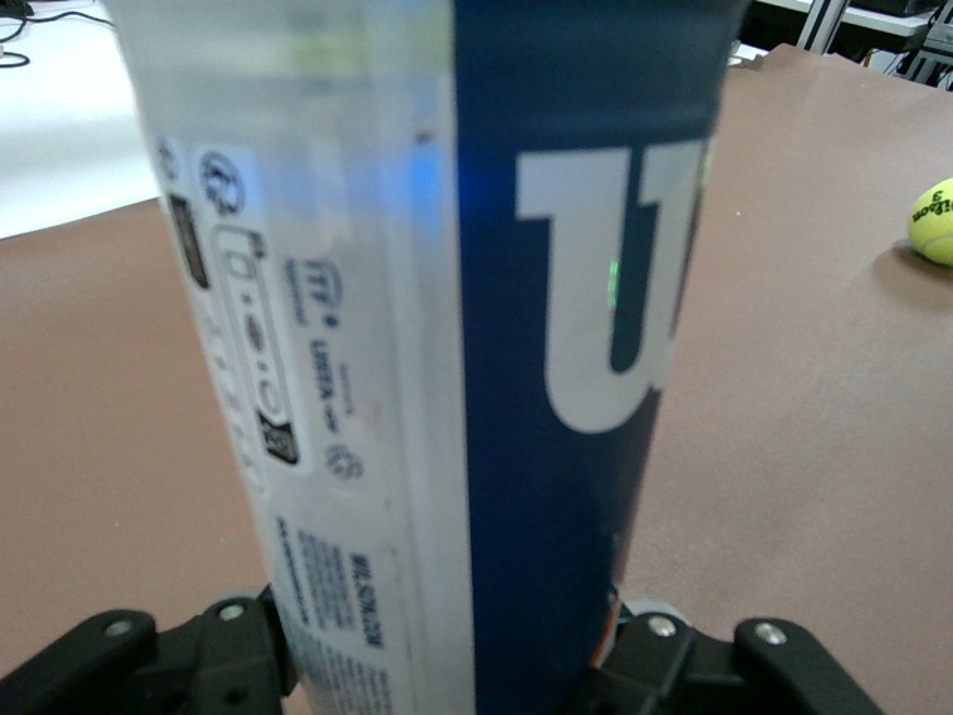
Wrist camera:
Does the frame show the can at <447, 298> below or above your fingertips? above
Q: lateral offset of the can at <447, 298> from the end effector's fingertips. right by 0.007m
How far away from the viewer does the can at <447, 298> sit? roughly 0.063m
